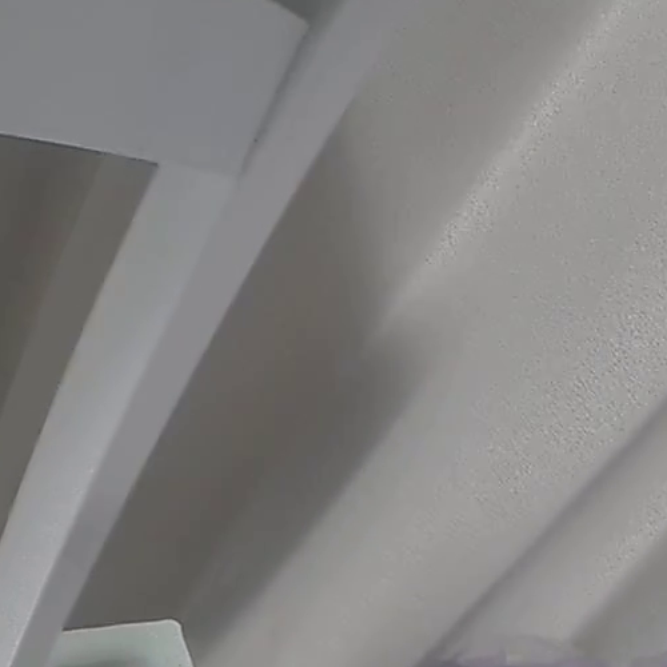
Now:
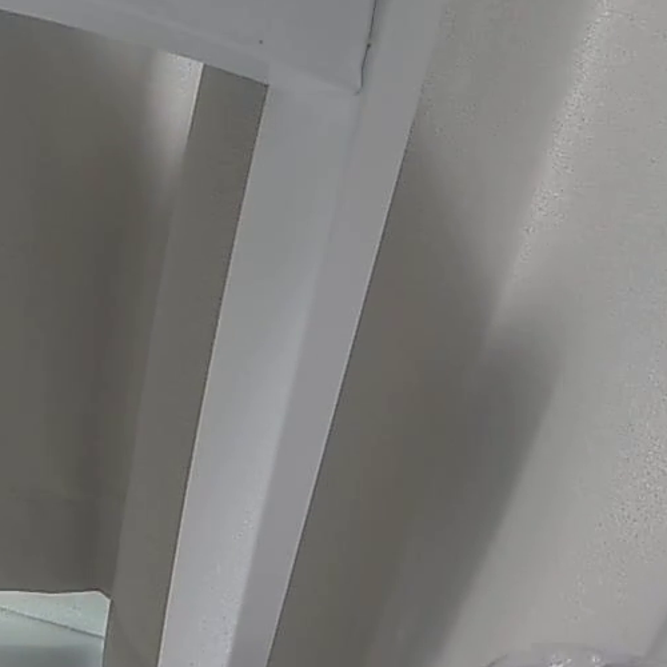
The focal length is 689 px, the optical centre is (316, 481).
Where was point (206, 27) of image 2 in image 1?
[101, 136]
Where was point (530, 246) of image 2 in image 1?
[429, 266]
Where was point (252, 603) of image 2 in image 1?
[72, 546]
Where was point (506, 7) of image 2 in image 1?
[473, 45]
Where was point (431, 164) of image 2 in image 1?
[356, 172]
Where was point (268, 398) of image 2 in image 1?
[112, 397]
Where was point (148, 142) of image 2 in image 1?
hidden
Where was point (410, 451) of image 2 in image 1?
[274, 413]
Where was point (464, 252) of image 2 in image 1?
[368, 255]
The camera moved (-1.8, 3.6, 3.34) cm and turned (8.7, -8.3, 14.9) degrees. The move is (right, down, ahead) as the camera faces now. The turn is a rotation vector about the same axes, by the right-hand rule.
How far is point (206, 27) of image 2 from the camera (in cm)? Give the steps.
In image 1: (101, 136)
Lens distortion: too large to triangulate
Depth by eye ~ 9.5 cm
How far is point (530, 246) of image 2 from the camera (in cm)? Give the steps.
In image 1: (429, 266)
Lens distortion: too large to triangulate
Depth by eye ~ 30.7 cm
